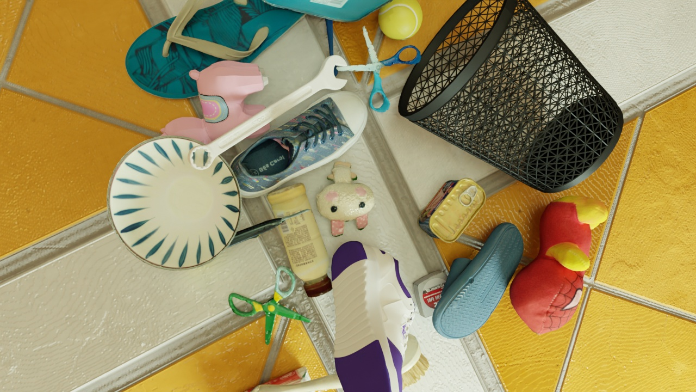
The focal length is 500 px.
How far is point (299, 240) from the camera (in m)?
0.694
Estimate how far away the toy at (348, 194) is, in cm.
73.9
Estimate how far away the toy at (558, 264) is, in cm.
76.1
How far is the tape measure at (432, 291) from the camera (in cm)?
77.7
